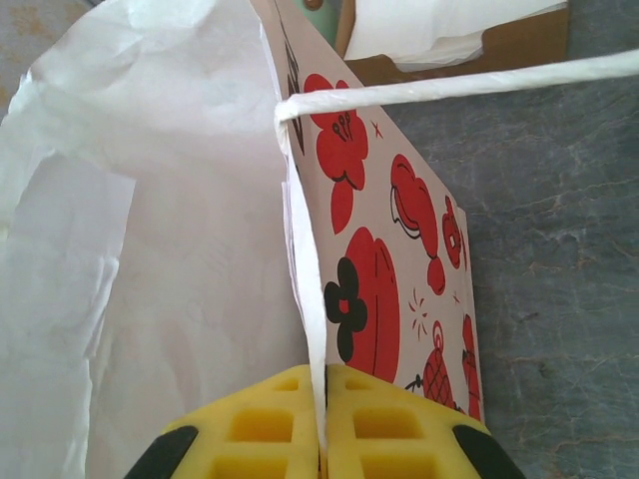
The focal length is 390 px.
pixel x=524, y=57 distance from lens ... 34.1 cm.
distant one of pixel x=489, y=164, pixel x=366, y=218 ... Pixel x=489, y=164.
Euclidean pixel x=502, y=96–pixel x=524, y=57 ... 3.5 cm.
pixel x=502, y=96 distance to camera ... 35.5 cm.
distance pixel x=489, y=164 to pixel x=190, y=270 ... 26.3 cm.
